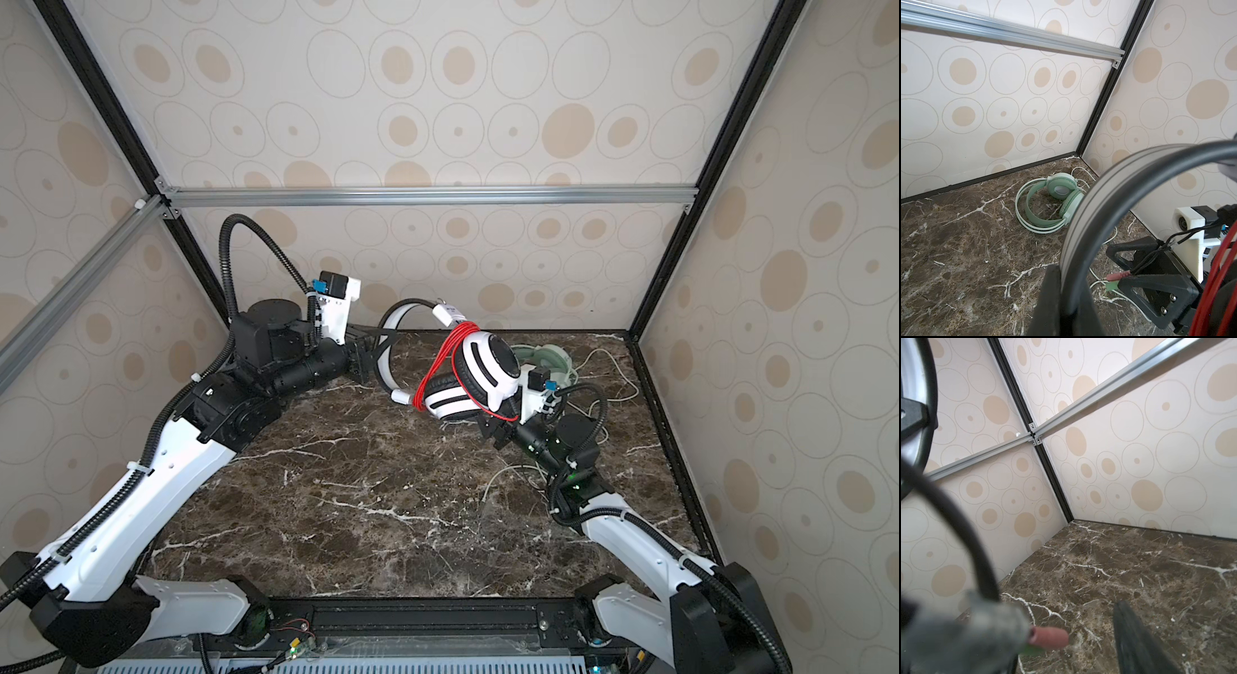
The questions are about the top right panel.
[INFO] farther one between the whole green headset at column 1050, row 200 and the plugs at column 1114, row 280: whole green headset
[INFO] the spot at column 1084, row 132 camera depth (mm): 912
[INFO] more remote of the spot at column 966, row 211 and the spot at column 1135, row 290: spot at column 966, row 211
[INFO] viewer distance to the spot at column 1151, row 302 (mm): 256
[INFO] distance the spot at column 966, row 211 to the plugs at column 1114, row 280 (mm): 457
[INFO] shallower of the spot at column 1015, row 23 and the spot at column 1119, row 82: spot at column 1015, row 23
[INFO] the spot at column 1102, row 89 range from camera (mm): 785
